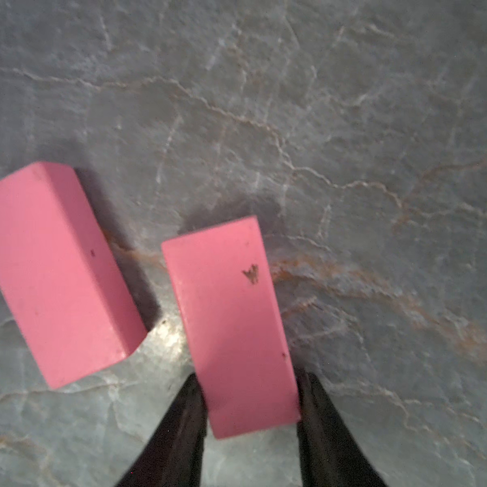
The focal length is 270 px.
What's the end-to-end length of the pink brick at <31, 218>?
That's around 5.8 cm.
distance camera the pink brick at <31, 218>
Looks like 7.8 cm.
